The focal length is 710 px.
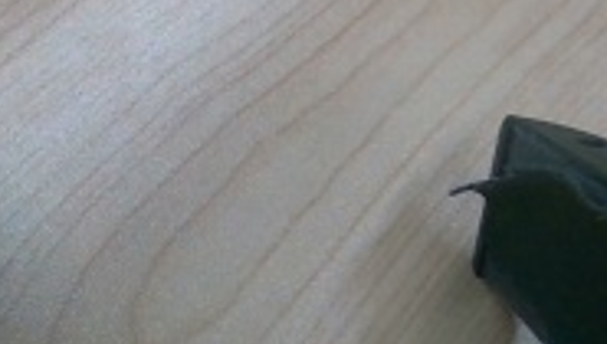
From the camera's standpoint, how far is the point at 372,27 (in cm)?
12.4

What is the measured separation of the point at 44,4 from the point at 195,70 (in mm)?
28

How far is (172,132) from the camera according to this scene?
108mm

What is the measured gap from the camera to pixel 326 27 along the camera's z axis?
4.81 inches

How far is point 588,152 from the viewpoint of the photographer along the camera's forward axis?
3.32 inches

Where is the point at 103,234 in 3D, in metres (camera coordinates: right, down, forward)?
(-0.029, 0.009, 0.099)

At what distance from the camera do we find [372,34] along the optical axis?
12.3 cm

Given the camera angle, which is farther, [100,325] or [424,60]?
[424,60]

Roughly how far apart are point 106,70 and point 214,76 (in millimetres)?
17

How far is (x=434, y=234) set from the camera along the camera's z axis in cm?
11.0

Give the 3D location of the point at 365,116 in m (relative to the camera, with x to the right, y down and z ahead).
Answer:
(0.009, -0.009, 0.117)

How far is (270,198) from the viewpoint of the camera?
0.352 ft

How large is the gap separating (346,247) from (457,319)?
1.8 centimetres

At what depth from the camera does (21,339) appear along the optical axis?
0.09m

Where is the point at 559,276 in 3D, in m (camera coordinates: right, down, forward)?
(0.026, 0.011, 0.083)

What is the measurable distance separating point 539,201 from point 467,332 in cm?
2.8

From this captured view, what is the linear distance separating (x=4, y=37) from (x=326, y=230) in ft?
0.20

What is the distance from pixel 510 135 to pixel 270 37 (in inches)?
1.72

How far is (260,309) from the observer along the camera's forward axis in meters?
0.10

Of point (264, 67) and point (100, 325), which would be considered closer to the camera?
point (100, 325)
